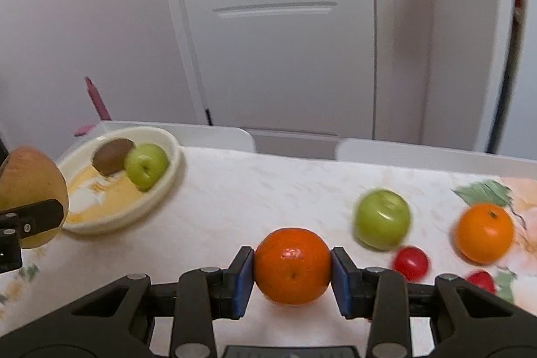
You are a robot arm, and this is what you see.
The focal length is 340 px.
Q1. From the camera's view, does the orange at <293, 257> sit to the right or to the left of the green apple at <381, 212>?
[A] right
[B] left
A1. B

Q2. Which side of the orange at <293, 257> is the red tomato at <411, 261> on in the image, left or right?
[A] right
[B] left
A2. A

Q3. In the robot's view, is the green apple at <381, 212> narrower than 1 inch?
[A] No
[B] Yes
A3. A

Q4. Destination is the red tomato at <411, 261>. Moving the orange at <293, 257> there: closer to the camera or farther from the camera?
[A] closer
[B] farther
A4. B

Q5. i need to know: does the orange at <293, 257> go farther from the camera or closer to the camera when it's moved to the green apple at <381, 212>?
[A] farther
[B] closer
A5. A

